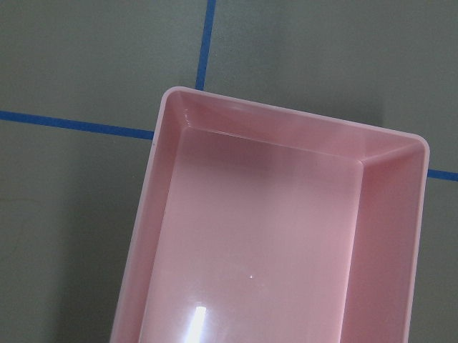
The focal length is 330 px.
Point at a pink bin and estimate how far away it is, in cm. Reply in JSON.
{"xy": [277, 228], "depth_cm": 38.1}
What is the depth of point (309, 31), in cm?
41.1
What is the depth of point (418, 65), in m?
0.418
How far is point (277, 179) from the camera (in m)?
0.387
